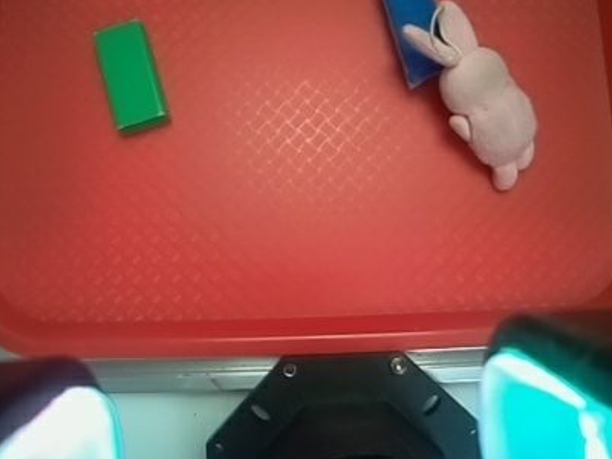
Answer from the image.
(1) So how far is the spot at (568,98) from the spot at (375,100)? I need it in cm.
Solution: 11.8 cm
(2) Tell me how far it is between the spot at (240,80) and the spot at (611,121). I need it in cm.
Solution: 22.7 cm
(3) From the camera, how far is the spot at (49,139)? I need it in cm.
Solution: 29.4 cm
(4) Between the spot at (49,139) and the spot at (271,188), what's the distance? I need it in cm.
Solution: 13.6 cm
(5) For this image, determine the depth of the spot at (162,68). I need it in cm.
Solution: 29.7 cm
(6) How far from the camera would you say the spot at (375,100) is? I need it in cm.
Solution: 29.7 cm
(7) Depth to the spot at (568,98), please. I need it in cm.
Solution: 29.9 cm
